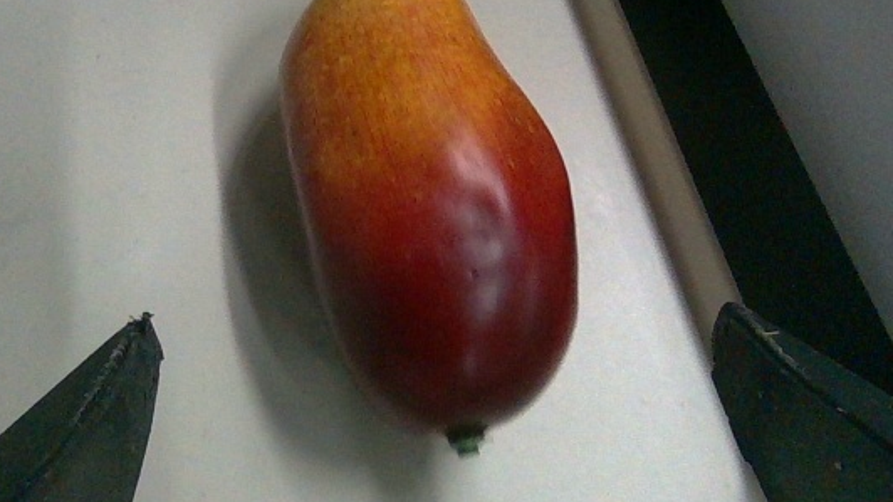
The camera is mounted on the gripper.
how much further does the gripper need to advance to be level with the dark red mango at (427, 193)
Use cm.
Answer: approx. 3.3 cm
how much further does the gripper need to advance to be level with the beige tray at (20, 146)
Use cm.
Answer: approx. 9.4 cm
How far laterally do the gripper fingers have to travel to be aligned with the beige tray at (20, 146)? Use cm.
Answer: left 10.5 cm
